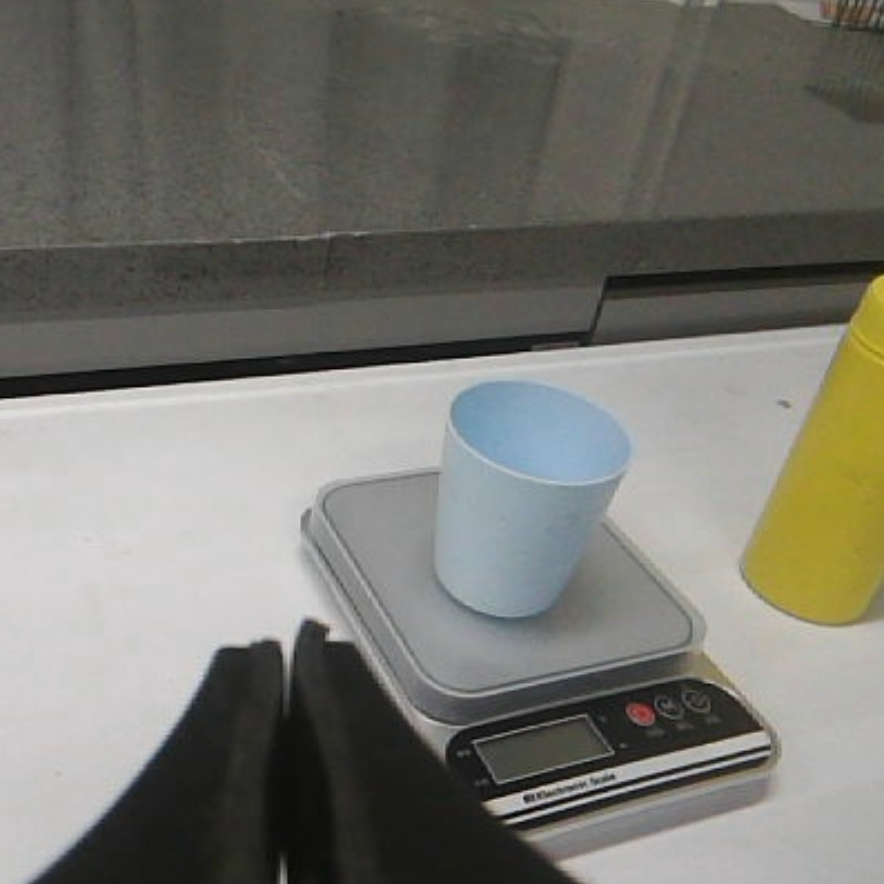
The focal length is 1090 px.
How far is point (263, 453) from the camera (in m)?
0.62
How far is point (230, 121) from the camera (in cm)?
78.2
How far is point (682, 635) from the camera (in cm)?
47.5
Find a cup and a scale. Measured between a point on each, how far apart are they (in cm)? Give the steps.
Cup: pixel (533, 455), depth ≈ 47.7 cm
Scale: pixel (586, 718), depth ≈ 45.0 cm
Gap in the image plane ≈ 10.9 cm
Depth gap = 47.7 − 45.0 = 2.7 cm
Distance = √(gap in the image plane² + depth gap²) = √(10.9² + 2.7²) = 11.2 cm
